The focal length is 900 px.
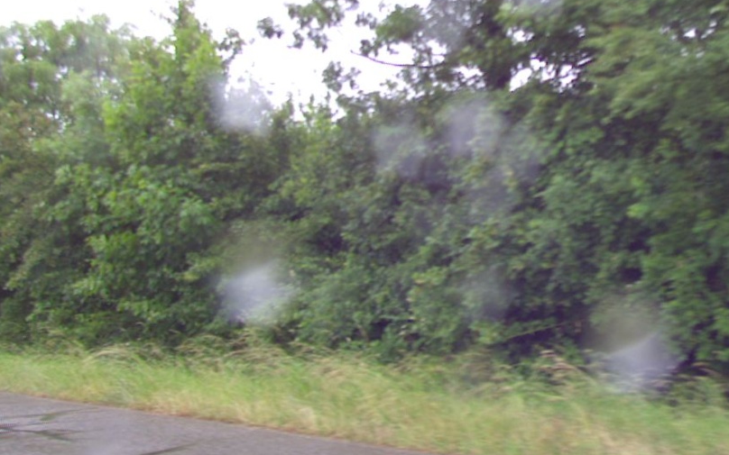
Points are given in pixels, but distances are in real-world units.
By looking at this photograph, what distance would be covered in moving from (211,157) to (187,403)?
19.9 feet

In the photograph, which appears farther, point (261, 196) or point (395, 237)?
point (261, 196)

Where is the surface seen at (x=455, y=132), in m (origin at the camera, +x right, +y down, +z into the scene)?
(1.32, -1.32, 12.97)

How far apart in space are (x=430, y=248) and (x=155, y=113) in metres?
6.74

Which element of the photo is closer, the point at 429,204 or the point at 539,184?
the point at 539,184

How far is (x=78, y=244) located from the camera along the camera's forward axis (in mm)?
18661

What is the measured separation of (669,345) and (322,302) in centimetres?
574

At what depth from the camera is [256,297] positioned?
14.5 m

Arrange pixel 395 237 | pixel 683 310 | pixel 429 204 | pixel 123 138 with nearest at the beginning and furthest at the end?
pixel 683 310 → pixel 395 237 → pixel 429 204 → pixel 123 138

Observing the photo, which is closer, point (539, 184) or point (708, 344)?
point (708, 344)

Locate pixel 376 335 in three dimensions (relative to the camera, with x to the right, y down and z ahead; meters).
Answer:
(0.19, 1.50, 12.84)

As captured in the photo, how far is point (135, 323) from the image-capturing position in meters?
17.2

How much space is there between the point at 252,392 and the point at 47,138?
33.4ft

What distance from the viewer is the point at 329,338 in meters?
12.9

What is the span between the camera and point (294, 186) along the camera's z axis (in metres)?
13.7

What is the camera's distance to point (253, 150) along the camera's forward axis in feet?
50.4

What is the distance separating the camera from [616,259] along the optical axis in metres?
9.37

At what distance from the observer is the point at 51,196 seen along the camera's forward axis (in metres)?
18.1

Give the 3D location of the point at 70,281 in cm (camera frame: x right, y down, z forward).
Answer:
(-548, 102, 1784)

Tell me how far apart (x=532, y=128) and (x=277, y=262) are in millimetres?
4713

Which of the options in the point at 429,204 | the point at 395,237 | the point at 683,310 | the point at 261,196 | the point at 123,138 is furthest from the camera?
the point at 123,138

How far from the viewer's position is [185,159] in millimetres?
16701

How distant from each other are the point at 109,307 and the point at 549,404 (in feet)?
39.4
